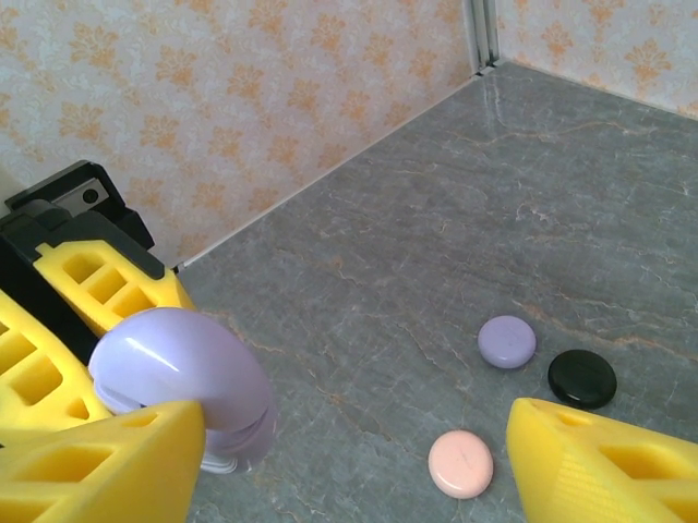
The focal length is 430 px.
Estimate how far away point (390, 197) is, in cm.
58.4
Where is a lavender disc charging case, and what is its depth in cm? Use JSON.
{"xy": [166, 354], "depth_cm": 9.8}
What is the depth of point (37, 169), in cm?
55.6
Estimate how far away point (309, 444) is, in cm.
39.8
